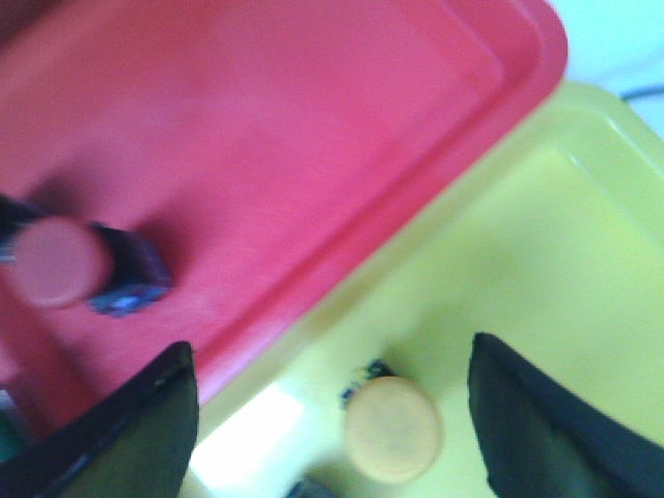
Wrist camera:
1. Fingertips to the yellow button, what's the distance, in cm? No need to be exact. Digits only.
8
